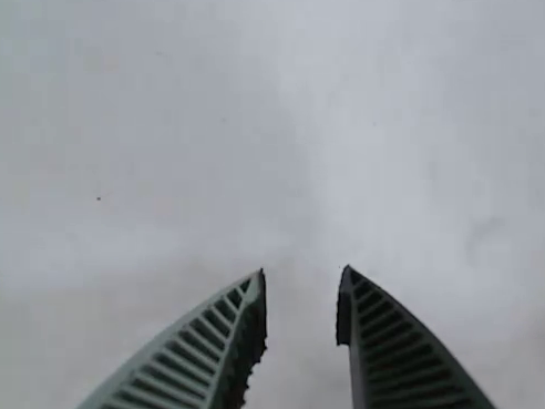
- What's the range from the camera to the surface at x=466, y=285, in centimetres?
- about 13.9cm
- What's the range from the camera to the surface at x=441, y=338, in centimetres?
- about 14.2cm
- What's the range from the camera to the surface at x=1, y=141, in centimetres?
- about 13.0cm
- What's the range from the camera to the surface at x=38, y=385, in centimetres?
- about 14.3cm
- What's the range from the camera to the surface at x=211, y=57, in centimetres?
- about 12.6cm
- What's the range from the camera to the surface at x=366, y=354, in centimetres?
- about 9.8cm
